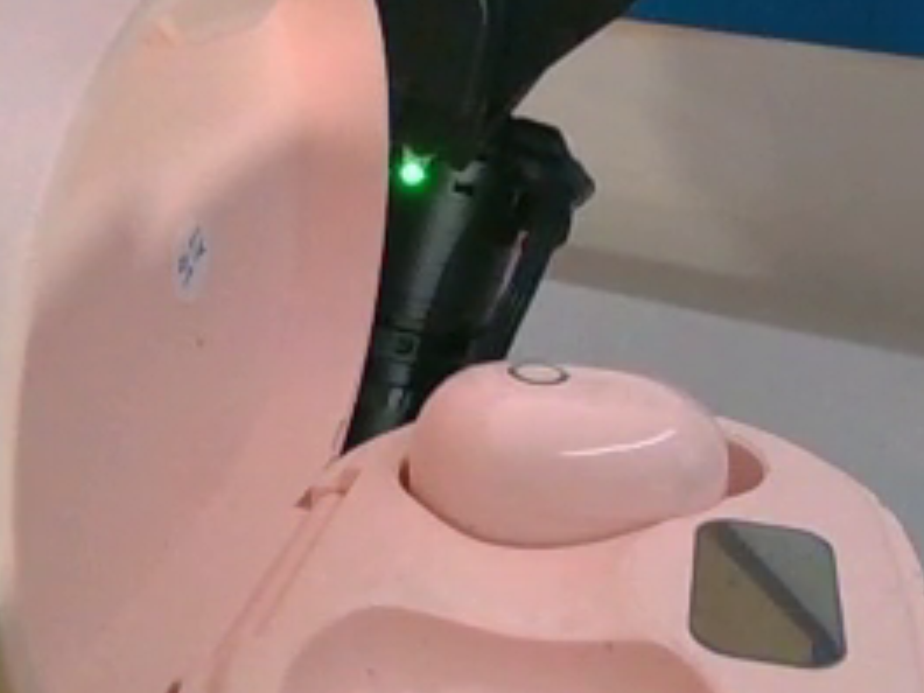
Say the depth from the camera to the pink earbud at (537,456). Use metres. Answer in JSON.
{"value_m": 0.089}
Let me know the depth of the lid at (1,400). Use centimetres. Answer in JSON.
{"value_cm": 6.1}
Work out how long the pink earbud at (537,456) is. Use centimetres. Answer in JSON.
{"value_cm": 2.1}
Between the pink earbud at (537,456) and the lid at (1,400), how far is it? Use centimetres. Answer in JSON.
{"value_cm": 3.7}
